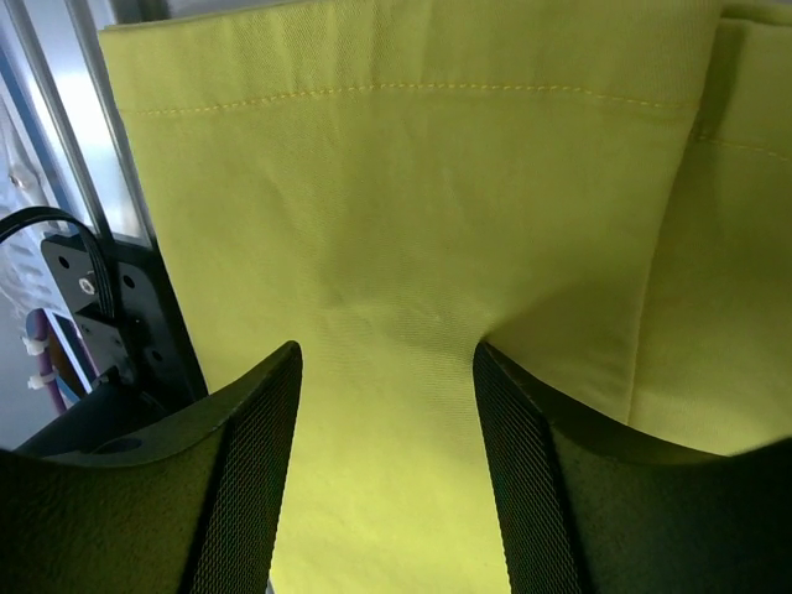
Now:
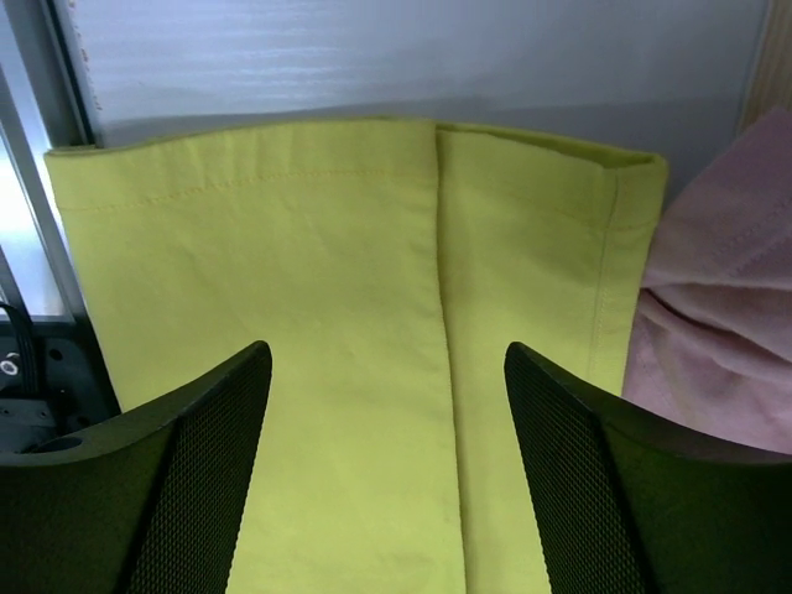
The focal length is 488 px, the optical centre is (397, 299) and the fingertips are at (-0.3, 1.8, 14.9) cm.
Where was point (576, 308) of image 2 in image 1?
out of view
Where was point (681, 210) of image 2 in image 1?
out of view
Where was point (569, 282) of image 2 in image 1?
out of view
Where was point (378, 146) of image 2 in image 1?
[583, 39]
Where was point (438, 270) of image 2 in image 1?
[652, 267]
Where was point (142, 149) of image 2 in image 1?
[209, 22]
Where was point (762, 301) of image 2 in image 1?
out of view
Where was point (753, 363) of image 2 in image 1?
out of view
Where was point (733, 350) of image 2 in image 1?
out of view
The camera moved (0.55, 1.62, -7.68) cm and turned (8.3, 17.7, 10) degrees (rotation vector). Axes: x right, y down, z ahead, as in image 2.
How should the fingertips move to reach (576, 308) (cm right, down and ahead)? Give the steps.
Same point in image 1: out of view, so can't triangulate
Depth: about 18.3 cm
Right of the camera = (x - centre x) * depth / focal length = (576 - 397) * 18.3 / 488 = 6.7 cm
Down from the camera = (y - centre y) * depth / focal length = (308 - 299) * 18.3 / 488 = 0.3 cm
Offset = (right, down, depth) - fingertips = (6.7, 0.3, 18.3) - (-0.3, 1.8, 14.9) = (7.0, -1.5, 3.4) cm
Between the fingers? no
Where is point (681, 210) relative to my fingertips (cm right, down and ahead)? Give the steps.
Same point in image 1: out of view, so can't triangulate
Depth: about 13.9 cm
Right of the camera = (x - centre x) * depth / focal length = (681 - 397) * 13.9 / 488 = 8.1 cm
Down from the camera = (y - centre y) * depth / focal length = (210 - 299) * 13.9 / 488 = -2.5 cm
Offset = (right, down, depth) - fingertips = (8.1, -2.5, 13.9) - (-0.3, 1.8, 14.9) = (8.4, -4.3, -1.0) cm
Between the fingers? no
